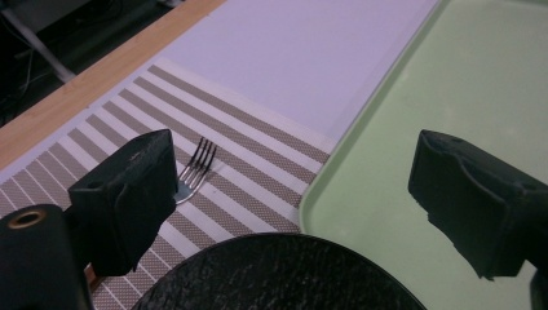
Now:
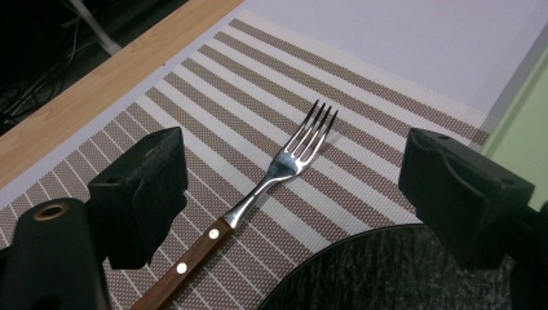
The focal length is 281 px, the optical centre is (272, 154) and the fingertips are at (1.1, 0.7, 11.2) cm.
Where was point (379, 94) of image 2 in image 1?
[259, 129]
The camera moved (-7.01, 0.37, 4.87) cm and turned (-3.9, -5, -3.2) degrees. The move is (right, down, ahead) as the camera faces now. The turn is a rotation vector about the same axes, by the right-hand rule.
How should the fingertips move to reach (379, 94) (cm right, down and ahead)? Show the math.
In image 1: (259, 129)
Lens distortion: small
Without the rotation = (259, 129) rotated by (3.9, 5, 3.2) degrees = (285, 110)
Disparity in x = 285 − 379 = -94 px
Pixels from centre = 285 − 272 = 13 px
Depth = (focal length × move right − pixels from centre × move ahead) ÷ disparity = (281 × (-7.01) − 13 × 4.87) ÷ (-94) = (-1969.81 − 63.31) ÷ (-94) = -2033.12 ÷ (-94) = 21.6 cm
Right of the camera = (x − centre x) × depth ÷ focal length = (379 − 272) × 21.6 ÷ 281 = 8.2 cm
Down from the camera = (y − centre y) × depth ÷ focal length = (94 − 154) × 21.6 ÷ 281 = -4.6 cm
Offset = (right, down, depth) − fingertips = (8.2, -4.6, 21.6) − (1.1, 0.7, 11.2) = (7.1, -5.3, 10.4) cm
Between the fingers? no
